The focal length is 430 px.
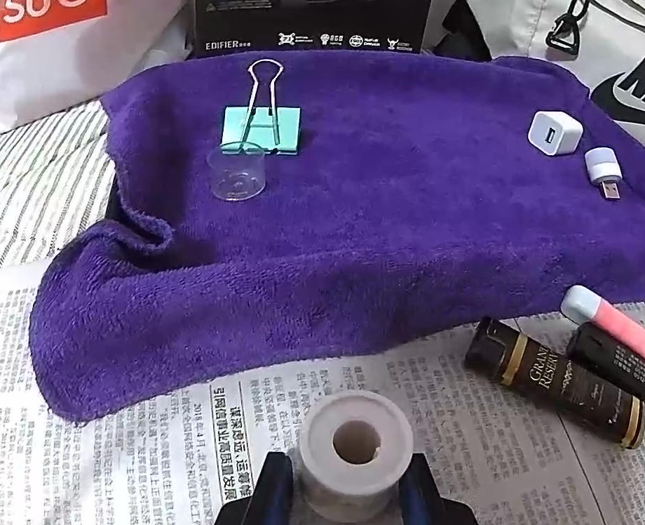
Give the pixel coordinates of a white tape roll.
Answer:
(355, 460)

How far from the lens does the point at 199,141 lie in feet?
0.777

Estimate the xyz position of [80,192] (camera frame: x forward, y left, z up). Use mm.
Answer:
(216, 136, 46)

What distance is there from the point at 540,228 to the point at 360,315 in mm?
127

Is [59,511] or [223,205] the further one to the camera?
[223,205]

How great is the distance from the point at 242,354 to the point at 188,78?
202 mm

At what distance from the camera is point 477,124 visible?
0.937 feet

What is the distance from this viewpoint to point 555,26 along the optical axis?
29.0cm

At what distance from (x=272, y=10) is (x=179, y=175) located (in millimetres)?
222

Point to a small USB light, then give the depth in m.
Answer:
(603, 171), 0.235 m

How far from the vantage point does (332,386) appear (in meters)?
0.140

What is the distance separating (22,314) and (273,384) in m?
0.116

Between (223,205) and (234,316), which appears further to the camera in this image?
(223,205)

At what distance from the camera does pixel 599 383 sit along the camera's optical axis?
0.438 feet

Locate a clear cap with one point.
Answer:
(240, 176)

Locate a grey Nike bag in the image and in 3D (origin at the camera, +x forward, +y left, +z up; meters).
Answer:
[631,73], at (0.283, -0.261, 0.186)

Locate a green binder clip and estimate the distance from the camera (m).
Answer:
(261, 125), 0.227 m

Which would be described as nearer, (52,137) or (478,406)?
(478,406)

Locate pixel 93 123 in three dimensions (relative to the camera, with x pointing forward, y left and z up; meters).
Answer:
(0.278, 0.168, 0.111)

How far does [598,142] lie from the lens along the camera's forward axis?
0.278m

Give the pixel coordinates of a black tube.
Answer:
[641, 385]

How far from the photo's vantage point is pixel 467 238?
0.632ft

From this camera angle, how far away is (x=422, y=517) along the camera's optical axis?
0.262 feet
